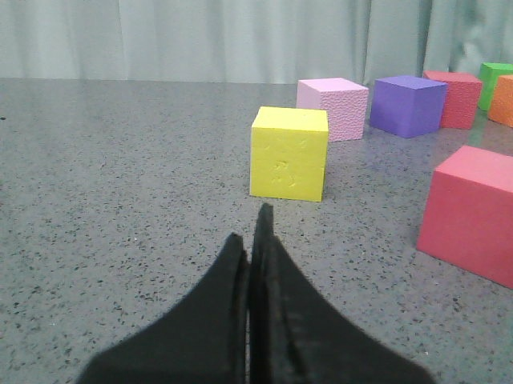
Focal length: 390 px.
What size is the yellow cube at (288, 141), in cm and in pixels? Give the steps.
Physical size ≈ 8.1 cm
Opposite edges: (285, 197), (291, 108)
Size in the image = sqrt((291 - 285)^2 + (197 - 108)^2) = 89 px
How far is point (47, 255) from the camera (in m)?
0.25
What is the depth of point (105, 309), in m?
0.21
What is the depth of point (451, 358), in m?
0.19
